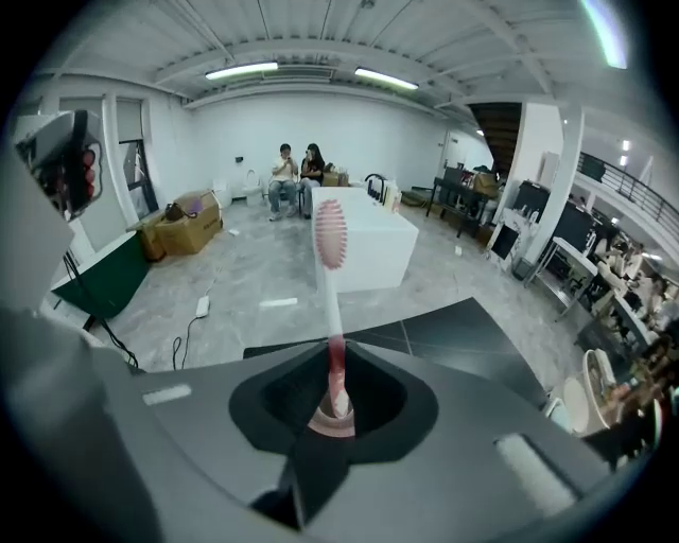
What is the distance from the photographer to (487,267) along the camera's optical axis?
1773 millimetres

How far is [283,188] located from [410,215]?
251.5 cm

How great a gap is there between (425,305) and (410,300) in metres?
0.146

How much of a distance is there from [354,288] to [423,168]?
4506 mm

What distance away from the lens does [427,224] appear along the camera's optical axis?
9.100 ft

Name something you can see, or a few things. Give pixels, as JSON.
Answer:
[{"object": "pinkish cup", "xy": [331, 427]}]

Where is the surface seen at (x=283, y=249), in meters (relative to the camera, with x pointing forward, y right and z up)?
(1.847, -0.669, 0.208)

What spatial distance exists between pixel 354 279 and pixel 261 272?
932mm

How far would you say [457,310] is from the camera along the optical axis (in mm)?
289

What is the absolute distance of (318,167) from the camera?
255.1 centimetres

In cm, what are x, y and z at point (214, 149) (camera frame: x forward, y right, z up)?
(278.2, -305.3, 289.0)

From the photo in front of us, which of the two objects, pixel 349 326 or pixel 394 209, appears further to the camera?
pixel 394 209

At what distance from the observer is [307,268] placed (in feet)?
5.193

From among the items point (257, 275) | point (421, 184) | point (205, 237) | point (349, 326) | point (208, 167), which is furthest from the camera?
point (421, 184)

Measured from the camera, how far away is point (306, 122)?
114.02 inches

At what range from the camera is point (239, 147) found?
2932mm

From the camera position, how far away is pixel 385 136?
328.6cm

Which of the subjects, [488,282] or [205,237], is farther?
[205,237]
